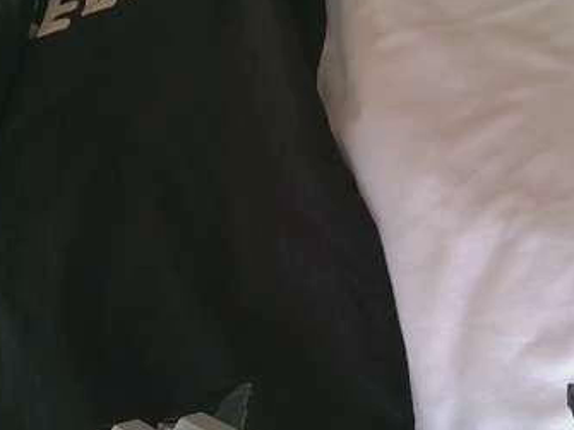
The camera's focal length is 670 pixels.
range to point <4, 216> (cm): 41.8
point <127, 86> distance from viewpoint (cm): 43.5
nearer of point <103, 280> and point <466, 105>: point <466, 105>
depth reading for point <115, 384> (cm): 32.5
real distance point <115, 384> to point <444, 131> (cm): 19.5
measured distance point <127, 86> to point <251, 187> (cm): 13.8
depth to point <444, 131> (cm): 30.7
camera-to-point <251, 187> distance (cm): 34.4
